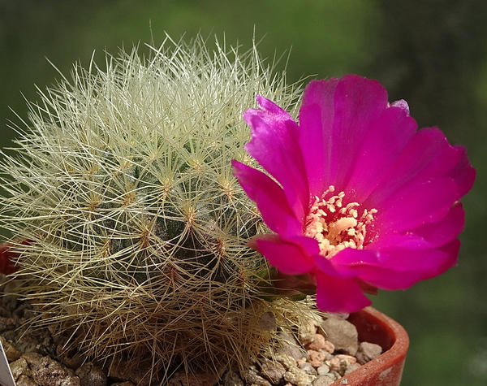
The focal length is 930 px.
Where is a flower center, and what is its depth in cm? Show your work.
Position in the image: (337, 223)
Edges: (308, 214), (366, 232)
Apparent size = sqrt((366 - 308)^2 + (232 - 214)^2) = 61 px
True size: about 1.0 cm
Distance from the camera = focal length * true size / apparent size = 930 * 1.0 / 61 = 15.2 cm
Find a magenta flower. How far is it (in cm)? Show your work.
Position in the image: (355, 192)
Edges: (257, 101), (446, 270)
Apparent size = sqrt((446 - 257)^2 + (270 - 101)^2) = 254 px
True size: about 4.1 cm
Distance from the camera = focal length * true size / apparent size = 930 * 4.1 / 254 = 15.0 cm
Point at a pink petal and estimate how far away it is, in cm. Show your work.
Position in the image: (398, 264)
Edges: (336, 267), (456, 259)
Apparent size = sqrt((456 - 336)^2 + (267 - 259)^2) = 120 px
True size: about 1.8 cm
Distance from the camera = focal length * true size / apparent size = 930 * 1.8 / 120 = 13.9 cm
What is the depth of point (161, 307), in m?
0.17
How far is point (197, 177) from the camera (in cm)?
16.7
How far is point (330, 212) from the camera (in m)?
0.16
